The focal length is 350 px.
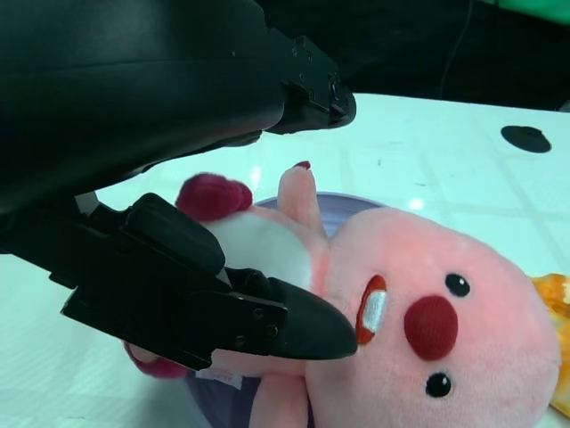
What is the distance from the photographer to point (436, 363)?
12.5cm

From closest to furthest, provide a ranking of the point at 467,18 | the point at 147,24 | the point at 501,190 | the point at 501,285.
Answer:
the point at 147,24, the point at 501,285, the point at 501,190, the point at 467,18

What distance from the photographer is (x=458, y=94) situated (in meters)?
0.70

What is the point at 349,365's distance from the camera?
13.1 cm

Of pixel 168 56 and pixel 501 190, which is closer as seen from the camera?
pixel 168 56

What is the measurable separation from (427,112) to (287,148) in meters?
0.21

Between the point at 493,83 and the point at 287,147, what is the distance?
0.54 meters

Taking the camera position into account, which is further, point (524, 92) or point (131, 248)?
point (524, 92)

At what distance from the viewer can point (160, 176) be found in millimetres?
328

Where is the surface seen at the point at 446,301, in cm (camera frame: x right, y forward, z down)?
(6.0, 13.4, 3.3)

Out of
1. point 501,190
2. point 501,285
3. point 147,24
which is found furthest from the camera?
point 501,190

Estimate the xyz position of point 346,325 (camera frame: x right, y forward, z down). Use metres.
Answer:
(0.018, 0.116, 0.037)

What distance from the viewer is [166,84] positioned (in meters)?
0.06

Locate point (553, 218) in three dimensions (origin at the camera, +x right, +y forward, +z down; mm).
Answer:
(248, 329, 4)

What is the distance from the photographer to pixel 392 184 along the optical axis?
346mm

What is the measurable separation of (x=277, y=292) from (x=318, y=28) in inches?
26.74

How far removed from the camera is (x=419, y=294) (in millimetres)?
138

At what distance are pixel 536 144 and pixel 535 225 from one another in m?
0.15

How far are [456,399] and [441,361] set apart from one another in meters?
0.01

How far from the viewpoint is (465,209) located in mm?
328

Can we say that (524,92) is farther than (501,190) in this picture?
Yes

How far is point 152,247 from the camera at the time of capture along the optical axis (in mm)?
81

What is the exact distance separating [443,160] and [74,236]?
378 millimetres
